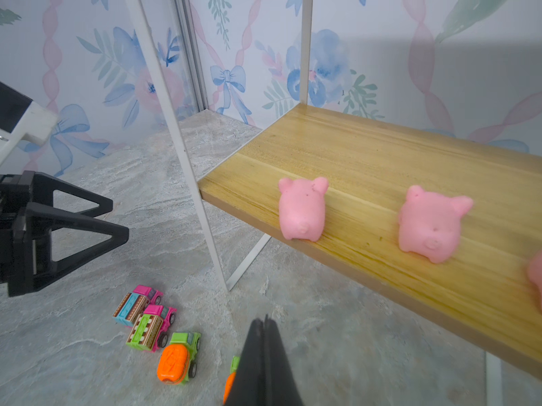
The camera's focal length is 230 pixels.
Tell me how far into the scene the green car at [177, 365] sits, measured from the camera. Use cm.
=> 21.7 cm.
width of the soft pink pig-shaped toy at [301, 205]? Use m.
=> 0.029 m.
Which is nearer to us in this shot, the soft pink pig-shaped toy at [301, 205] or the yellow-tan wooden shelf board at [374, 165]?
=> The soft pink pig-shaped toy.
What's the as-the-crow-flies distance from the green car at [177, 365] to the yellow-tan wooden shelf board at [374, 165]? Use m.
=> 0.254 m.
